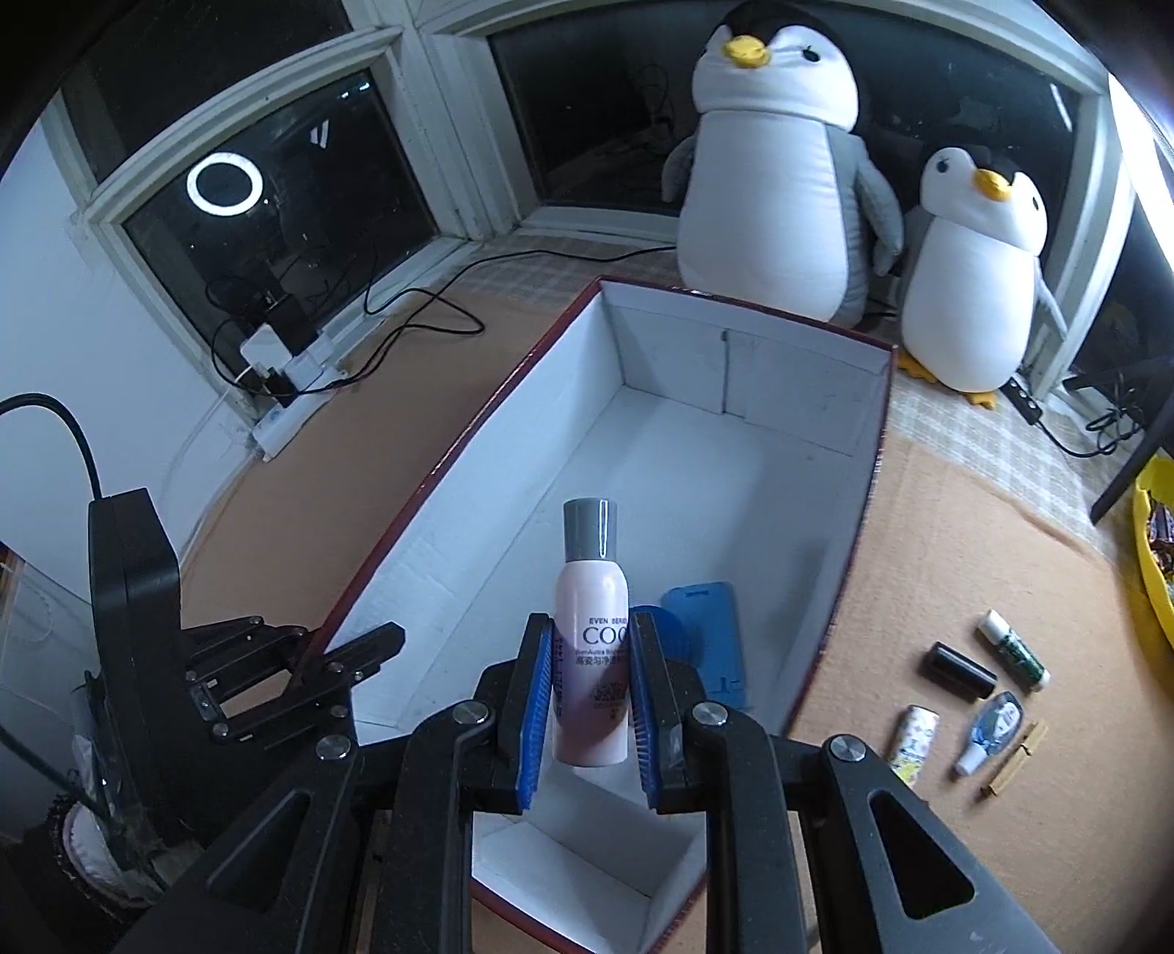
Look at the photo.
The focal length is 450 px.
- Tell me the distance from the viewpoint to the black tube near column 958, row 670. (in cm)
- It's roughly 18.2 cm from the lens.
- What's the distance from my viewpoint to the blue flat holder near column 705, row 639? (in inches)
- It's roughly 9.3 in from the lens.
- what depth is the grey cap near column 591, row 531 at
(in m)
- I'd estimate 0.119 m.
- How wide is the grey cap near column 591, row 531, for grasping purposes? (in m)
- Around 0.013 m, I'd say.
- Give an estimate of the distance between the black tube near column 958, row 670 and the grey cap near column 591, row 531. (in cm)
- Roughly 23.5 cm.
